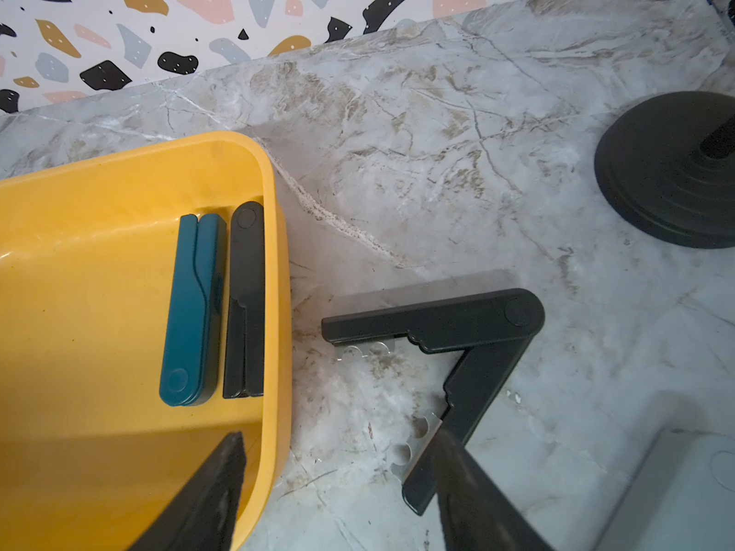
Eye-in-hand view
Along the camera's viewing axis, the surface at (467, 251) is 24.6 cm out.
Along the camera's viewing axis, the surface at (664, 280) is 22.7 cm out.
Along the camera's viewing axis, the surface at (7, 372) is 24.6 cm out.
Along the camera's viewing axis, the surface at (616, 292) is 22.7 cm out.
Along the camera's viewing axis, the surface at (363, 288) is 24.5 cm out.
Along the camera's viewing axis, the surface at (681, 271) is 22.7 cm out.
